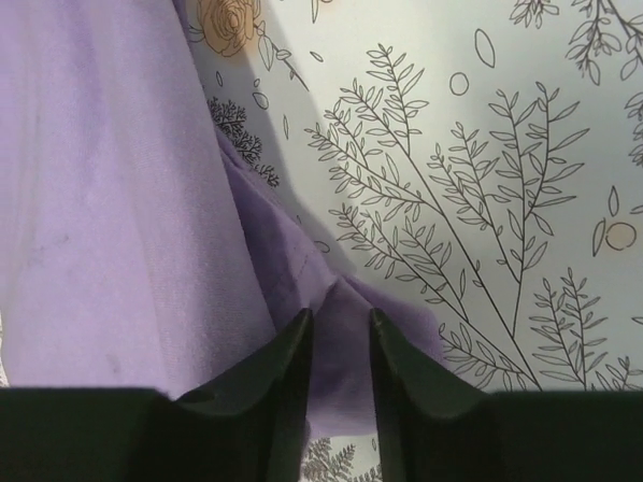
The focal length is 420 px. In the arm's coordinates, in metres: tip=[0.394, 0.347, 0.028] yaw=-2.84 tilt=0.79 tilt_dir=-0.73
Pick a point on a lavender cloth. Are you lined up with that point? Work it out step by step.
Lavender cloth: pixel (152, 269)
Going straight down, the gripper lands at: (343, 315)
Offset right in the picture ~ -0.046 m
Offset up in the picture ~ 0.021 m
Picture right, in the arm's axes = (cos(yaw), sin(yaw)) = (cos(-2.84), sin(-2.84)) = (-0.955, -0.297)
Picture up, in the arm's axes = (-sin(yaw), cos(yaw)) = (0.297, -0.955)
Move = offset right * picture right + offset up * picture up = -0.046 * (-0.955, -0.297) + 0.021 * (0.297, -0.955) = (0.050, -0.006) m
Target = tip + move = (0.394, 0.347) + (0.050, -0.006) = (0.444, 0.341) m
Length of the move = sqrt(0.050**2 + (-0.006)**2) = 0.050 m
Lined up (within 0.02 m)? 0.050 >= 0.02, so no
